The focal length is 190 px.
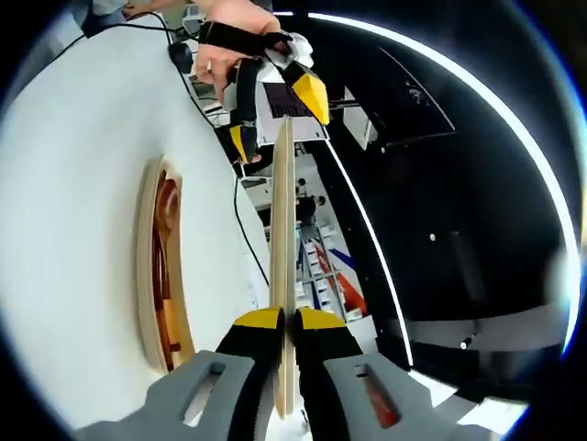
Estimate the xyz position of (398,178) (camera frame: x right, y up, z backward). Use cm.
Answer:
(169.4, 64.1, -268.3)

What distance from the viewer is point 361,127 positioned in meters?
2.850

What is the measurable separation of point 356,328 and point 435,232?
3.251m

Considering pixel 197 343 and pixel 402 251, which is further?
pixel 402 251

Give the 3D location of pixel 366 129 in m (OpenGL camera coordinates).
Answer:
(1.217, 1.463, -2.735)

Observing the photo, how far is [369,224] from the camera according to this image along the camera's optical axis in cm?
367.7

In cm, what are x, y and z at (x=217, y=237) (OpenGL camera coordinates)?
(-15.0, -3.7, -37.3)

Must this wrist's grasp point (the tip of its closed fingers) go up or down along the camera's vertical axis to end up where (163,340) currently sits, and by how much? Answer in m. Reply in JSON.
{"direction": "down", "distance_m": 0.052}

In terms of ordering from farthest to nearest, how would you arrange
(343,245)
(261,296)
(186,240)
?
(343,245) → (261,296) → (186,240)

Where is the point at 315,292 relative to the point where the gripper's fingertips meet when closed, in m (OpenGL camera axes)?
(0.572, -1.758, -4.396)

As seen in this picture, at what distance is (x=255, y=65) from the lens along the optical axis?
0.163 meters

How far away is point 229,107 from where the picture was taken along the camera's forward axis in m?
0.162

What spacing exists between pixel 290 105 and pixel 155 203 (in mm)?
620

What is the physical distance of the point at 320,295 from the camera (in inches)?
176.79

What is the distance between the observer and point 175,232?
0.183 m

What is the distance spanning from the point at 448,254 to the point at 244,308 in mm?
2664

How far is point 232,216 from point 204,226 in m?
0.218

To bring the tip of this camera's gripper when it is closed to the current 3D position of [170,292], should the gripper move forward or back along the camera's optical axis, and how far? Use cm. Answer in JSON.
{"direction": "forward", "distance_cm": 2.5}

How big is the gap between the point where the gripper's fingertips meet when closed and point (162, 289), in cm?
13.3

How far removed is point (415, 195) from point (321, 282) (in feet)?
10.308

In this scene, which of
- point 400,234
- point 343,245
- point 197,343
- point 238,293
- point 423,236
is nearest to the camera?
point 197,343

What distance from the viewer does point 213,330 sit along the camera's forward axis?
0.230 meters

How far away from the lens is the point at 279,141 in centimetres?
16.5

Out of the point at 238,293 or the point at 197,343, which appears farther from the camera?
the point at 238,293

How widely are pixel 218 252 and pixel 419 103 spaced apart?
0.799 meters

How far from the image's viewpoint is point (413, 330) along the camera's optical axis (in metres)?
2.686

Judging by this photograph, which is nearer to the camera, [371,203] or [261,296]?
[261,296]
